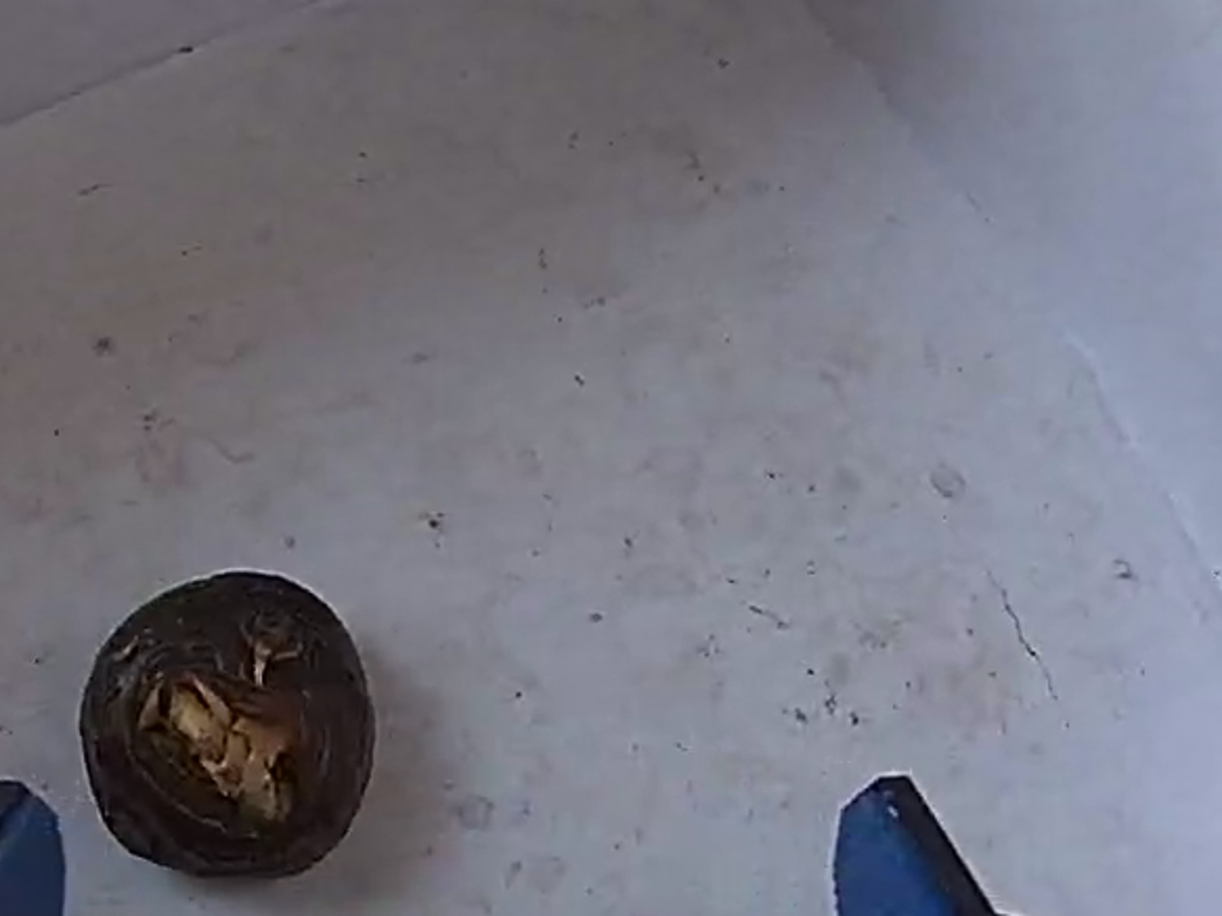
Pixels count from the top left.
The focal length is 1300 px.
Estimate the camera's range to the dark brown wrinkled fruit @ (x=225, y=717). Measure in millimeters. 160
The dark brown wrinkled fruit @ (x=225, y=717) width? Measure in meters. 0.04
